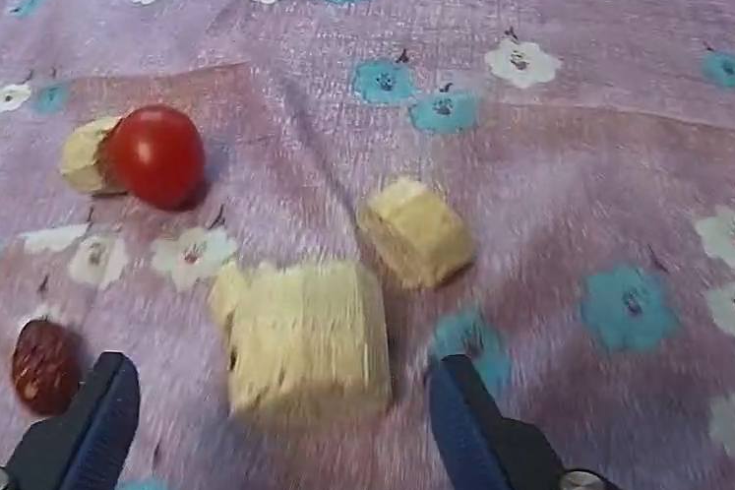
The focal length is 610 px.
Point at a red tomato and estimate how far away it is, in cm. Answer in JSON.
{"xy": [153, 149], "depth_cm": 17.5}
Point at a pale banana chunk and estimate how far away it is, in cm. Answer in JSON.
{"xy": [416, 232], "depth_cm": 13.9}
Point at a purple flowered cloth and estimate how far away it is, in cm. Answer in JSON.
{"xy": [733, 281], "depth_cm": 13.2}
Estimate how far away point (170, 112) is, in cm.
18.1
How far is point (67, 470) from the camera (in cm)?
7.9
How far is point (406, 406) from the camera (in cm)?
13.4
